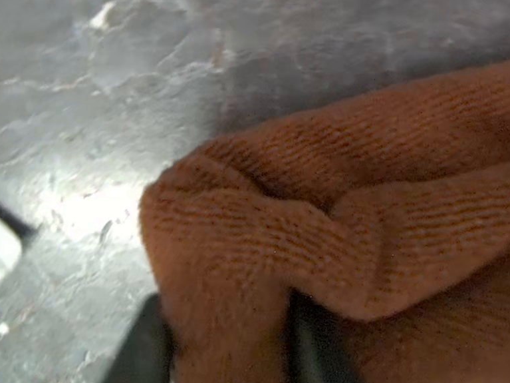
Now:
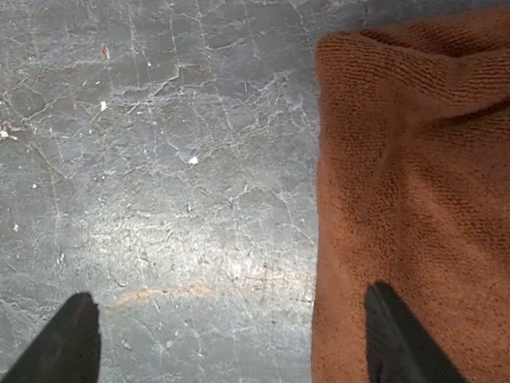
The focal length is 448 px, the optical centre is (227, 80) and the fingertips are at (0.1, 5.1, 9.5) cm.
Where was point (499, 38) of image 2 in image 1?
[440, 148]
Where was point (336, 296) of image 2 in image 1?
out of view
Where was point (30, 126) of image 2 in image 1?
out of view
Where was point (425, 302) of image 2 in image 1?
out of view
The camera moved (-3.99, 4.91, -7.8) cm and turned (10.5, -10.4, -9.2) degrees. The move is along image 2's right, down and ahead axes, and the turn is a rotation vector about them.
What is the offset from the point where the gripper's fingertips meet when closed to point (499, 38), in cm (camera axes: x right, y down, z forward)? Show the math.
Match in image 1: (440, 148)
Lens distortion: small
With the camera's turn undone = (440, 148) rotated by (-10.5, 10.4, 9.2) degrees = (543, 296)
Parallax in y = 296 - 38 = 258 px
Pixels from centre = 296 - 80 = 216 px
Depth = (focal length * move down - pixels from centre * move ahead) / parallax = (448 * 4.91 - 216 * (-7.8)) / 258 = (2199.68 - (-1684.8)) / 258 = 3884.48 / 258 = 15.1 cm
Right of the camera = (x - centre x) * depth / focal length = (499 - 227) * 15.1 / 448 = 9.2 cm
Down from the camera = (y - centre y) * depth / focal length = (38 - 80) * 15.1 / 448 = -1.4 cm
From the fingertips = (right, down, depth) - fingertips = (9.2, -1.4, 15.1) - (0.1, 5.1, 9.5) = (9.1, -6.5, 5.6) cm
Between the fingers? no
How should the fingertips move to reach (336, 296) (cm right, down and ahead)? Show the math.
Match in image 1: out of view, so can't triangulate
Estimated depth: about 16.6 cm
Right of the camera: about 4.0 cm
Down from the camera: about 7.5 cm
From the fingertips = (right, down, depth) - fingertips = (4.0, 7.5, 16.6) - (0.1, 5.1, 9.5) = (3.9, 2.4, 7.1) cm
Between the fingers? no
